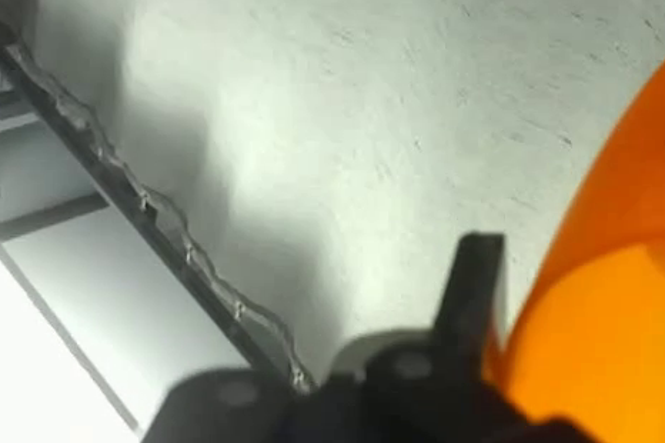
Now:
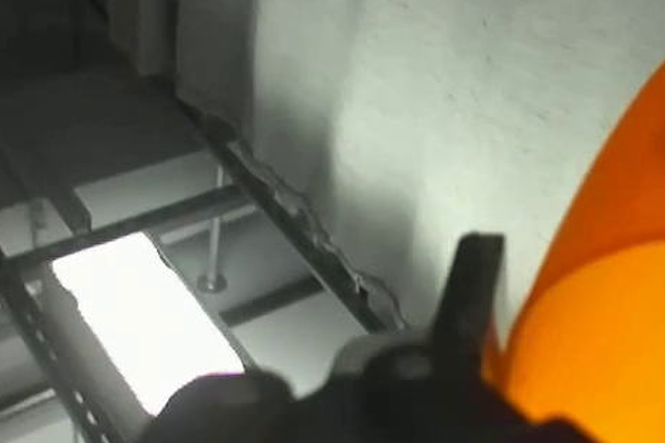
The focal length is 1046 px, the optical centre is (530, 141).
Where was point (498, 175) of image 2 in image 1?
[298, 94]
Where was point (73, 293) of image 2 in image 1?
out of view
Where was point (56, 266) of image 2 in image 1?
out of view
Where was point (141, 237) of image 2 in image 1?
out of view
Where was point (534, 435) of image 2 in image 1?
on the gripper
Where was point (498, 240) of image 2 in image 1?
on the gripper
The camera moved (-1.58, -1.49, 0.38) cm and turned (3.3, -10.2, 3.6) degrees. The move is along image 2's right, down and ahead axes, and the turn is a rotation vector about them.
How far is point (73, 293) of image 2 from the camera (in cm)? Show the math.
Same point in image 1: out of view, so can't triangulate
Depth by eye ≈ 227.5 cm
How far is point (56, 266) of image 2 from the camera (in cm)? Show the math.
Same point in image 1: out of view, so can't triangulate
Depth by eye ≈ 233.1 cm
